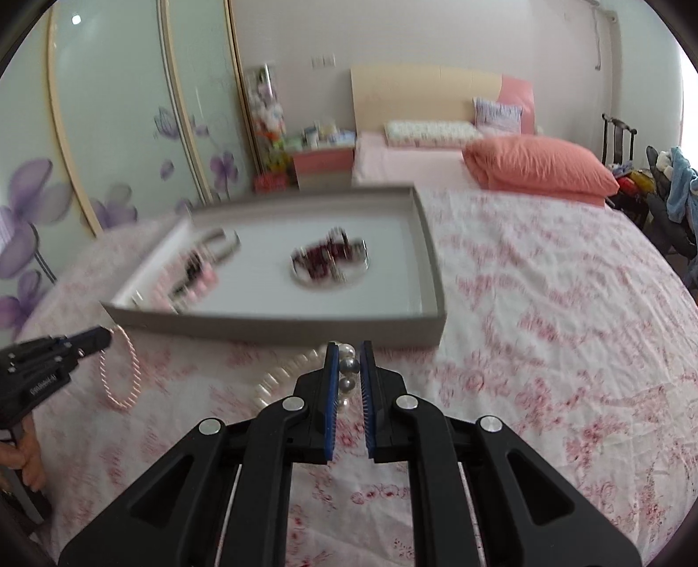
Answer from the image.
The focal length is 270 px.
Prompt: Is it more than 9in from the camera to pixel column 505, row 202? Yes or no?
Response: Yes

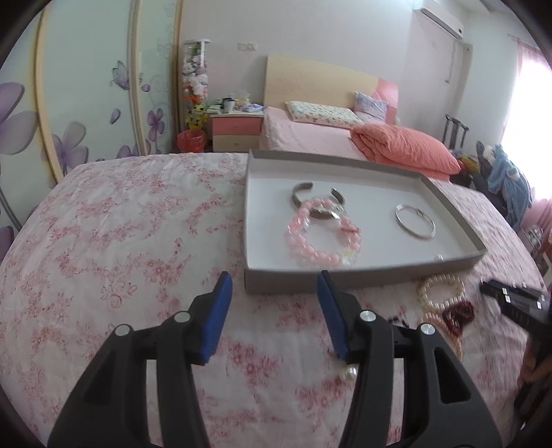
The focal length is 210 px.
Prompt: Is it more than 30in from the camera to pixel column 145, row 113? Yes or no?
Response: Yes

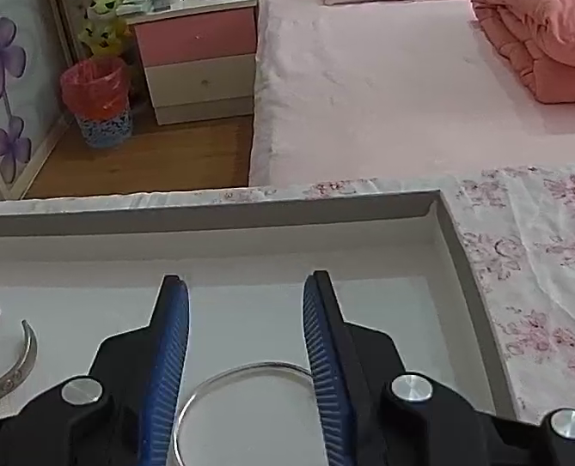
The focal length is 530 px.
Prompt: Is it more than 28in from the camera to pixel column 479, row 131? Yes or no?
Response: Yes

